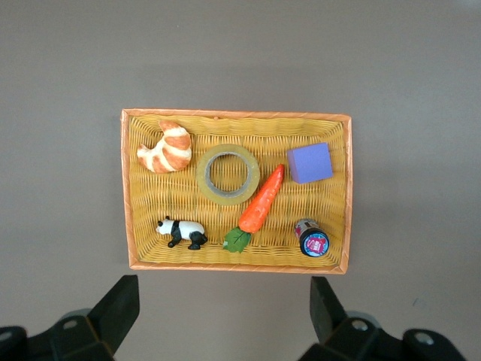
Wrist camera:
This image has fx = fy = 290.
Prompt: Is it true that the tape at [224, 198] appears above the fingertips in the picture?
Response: Yes

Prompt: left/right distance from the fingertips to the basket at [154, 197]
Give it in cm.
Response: Left by 16.2 cm

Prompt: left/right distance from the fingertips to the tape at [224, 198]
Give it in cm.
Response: Left by 2.4 cm

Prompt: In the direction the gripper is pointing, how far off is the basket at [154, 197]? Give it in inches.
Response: 15.8 in

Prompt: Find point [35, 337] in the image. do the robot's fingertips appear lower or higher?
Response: Higher

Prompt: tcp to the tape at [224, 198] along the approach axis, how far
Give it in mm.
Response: 360 mm

